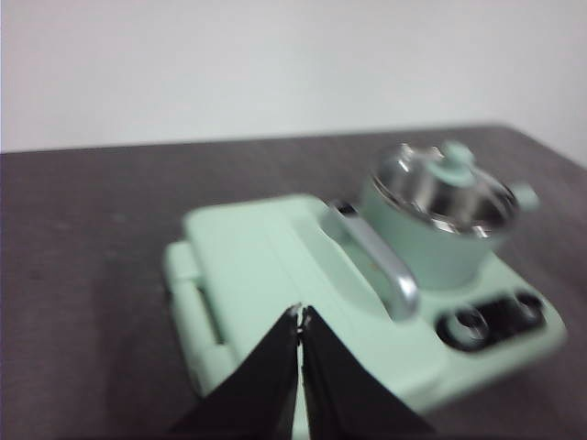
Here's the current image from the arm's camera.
To check whether a tray fits between them, you run a ruler from the small steamer at column 431, row 240 toward the flat hinged griddle at column 267, row 266. Which way in the picture does it point, left or right?

left

Where should a robot be, right or left of the small steamer at column 431, row 240, to pull it away from the side edge of the picture it's nearest?

left

